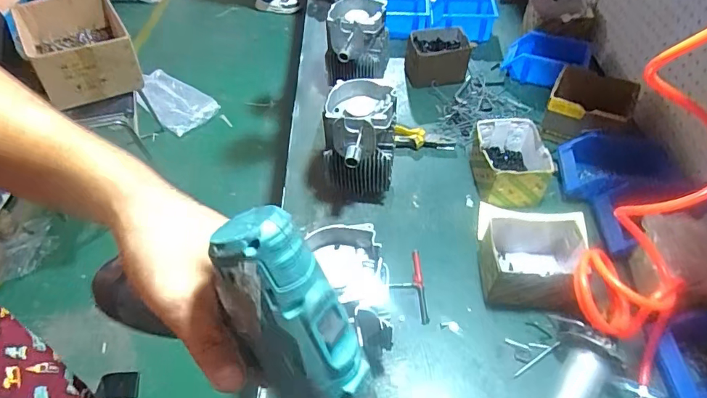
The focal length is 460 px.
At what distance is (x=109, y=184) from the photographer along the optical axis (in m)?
0.274

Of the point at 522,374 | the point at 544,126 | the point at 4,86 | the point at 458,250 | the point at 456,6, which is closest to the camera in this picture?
the point at 4,86

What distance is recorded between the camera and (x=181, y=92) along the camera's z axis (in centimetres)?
221.0

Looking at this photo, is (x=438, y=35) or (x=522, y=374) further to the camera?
(x=438, y=35)

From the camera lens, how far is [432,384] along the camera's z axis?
0.690 metres

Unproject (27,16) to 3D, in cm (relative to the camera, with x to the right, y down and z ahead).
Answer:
(-110.9, -62.2, 152.0)

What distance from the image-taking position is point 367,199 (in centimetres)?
89.3

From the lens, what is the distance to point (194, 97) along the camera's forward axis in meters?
2.163

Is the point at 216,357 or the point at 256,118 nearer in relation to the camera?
the point at 216,357

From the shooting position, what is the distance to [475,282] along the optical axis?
801 millimetres

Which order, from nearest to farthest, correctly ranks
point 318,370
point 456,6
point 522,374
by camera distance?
point 318,370
point 522,374
point 456,6

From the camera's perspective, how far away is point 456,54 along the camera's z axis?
107.7 centimetres

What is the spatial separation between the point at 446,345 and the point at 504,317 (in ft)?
0.347

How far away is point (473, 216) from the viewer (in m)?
0.892

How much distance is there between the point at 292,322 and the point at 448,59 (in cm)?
97.3

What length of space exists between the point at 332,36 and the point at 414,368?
67.2 cm

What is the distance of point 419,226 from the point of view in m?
0.889

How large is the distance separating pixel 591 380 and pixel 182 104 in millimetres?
2011

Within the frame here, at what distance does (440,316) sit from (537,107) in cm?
57.0

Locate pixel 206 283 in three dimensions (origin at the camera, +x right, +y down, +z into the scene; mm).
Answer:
(-85, 49, 266)

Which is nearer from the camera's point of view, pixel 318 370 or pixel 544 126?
pixel 318 370

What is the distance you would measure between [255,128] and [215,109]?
0.246 metres

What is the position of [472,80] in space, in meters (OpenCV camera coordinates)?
(0.293, -0.292, 1.141)
